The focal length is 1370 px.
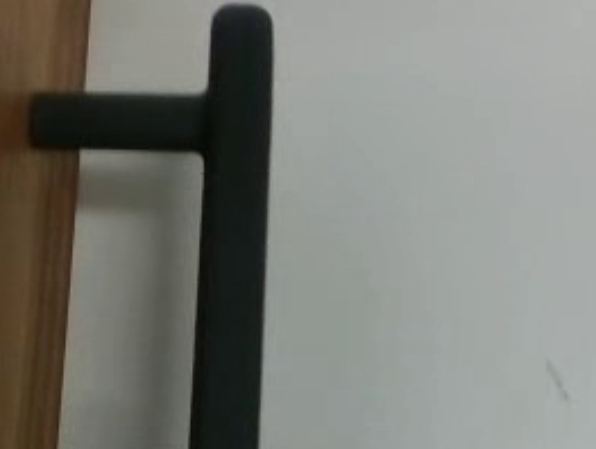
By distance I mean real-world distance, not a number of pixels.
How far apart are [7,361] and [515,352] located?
0.131 metres

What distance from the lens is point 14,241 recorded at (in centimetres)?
29.0

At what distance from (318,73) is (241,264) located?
0.100 meters

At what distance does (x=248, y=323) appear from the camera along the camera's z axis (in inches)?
11.27

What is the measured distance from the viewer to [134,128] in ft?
1.001

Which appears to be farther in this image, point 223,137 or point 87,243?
point 87,243

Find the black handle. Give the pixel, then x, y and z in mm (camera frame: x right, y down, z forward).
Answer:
[232,318], at (-14, 20, 286)

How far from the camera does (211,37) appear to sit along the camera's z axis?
1.015 ft

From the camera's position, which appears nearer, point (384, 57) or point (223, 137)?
point (223, 137)

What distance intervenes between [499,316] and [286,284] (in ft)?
0.180

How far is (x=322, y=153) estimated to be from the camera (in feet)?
1.204

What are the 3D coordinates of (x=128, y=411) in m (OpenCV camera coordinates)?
(-0.043, 0.047, 0.343)

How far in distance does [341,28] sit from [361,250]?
0.065 m

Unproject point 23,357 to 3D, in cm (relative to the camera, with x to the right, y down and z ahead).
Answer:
(-6.0, 2.9, 29.8)

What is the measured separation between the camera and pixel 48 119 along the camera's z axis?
0.304 m

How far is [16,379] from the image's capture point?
0.959ft

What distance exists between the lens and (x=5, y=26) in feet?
0.924
